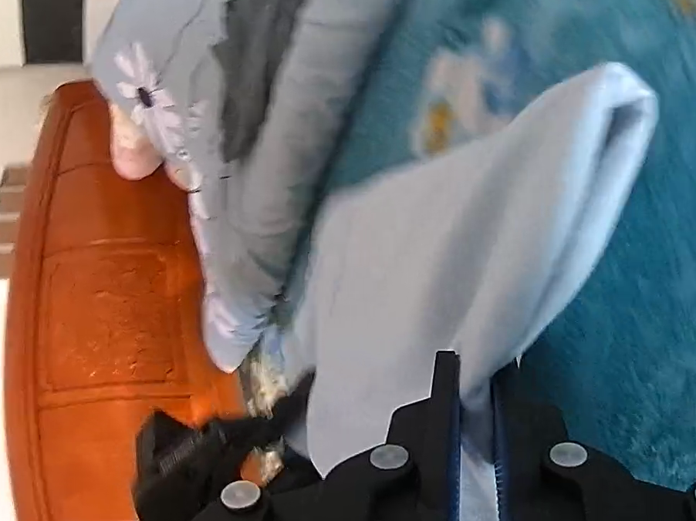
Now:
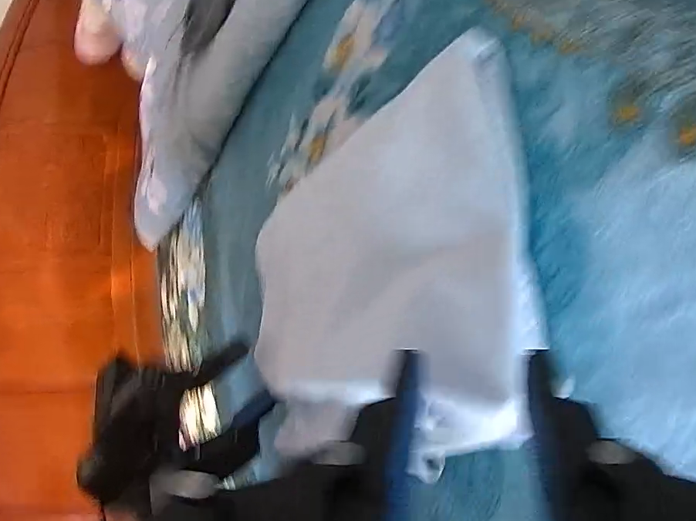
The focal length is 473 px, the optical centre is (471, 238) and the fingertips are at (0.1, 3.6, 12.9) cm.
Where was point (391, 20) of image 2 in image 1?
[509, 69]
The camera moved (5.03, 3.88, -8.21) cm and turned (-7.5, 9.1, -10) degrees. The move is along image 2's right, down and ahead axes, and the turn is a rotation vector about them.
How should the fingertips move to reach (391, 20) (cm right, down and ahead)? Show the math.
In image 1: (509, 69)
Lens distortion: too large to triangulate
Estimated depth ≈ 26.4 cm
Right of the camera ≈ -4.9 cm
Down from the camera ≈ -13.3 cm
From the fingertips = (right, down, depth) − fingertips = (-4.9, -13.3, 26.4) − (0.1, 3.6, 12.9) = (-5.0, -16.9, 13.5) cm
Between the fingers? no
